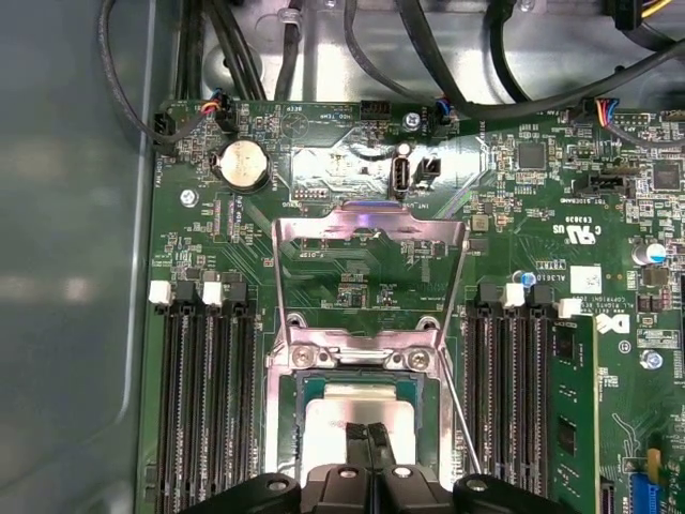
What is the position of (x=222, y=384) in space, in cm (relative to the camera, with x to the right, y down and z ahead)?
(-4.9, 5.0, 17.2)

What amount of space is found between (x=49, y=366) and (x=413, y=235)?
0.133 metres

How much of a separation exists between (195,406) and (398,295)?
3.74 inches

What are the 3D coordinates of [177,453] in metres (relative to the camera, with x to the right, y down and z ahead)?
(-0.067, 0.078, 0.170)

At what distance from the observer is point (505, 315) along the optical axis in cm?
17.1

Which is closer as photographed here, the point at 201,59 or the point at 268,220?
the point at 268,220

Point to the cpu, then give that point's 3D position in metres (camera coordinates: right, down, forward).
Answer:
(353, 402), at (0.004, 0.055, 0.165)

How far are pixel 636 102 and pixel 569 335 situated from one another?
0.389ft

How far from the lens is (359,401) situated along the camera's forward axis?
0.542 ft

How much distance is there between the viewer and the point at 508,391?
0.170 m

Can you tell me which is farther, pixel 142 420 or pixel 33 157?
pixel 142 420

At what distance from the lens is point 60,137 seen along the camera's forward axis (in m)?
0.125

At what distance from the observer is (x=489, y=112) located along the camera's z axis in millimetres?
173

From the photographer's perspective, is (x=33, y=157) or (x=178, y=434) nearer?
(x=33, y=157)

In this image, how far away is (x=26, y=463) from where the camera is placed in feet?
0.380

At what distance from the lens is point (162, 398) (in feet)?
0.561

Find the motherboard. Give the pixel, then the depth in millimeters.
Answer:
(514, 193), 180 millimeters

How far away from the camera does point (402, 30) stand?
200mm

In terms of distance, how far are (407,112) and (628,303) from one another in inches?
4.87
